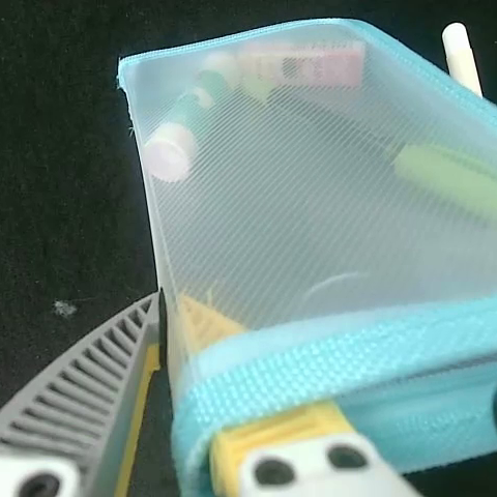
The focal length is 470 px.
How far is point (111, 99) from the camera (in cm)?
33.7
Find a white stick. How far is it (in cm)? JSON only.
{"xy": [460, 50], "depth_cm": 31.4}
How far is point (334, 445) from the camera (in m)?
0.077
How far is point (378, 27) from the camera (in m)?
0.324
